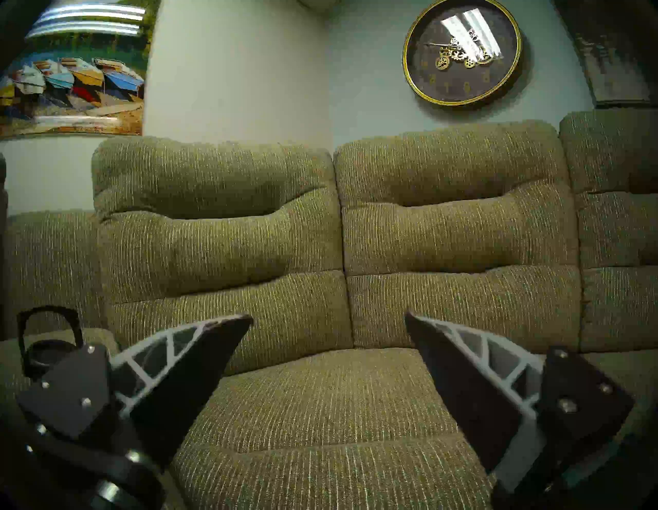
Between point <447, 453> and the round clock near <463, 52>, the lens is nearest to point <447, 453>.
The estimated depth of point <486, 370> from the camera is 2.6 in.
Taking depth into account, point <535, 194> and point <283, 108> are 52.9 in apart.
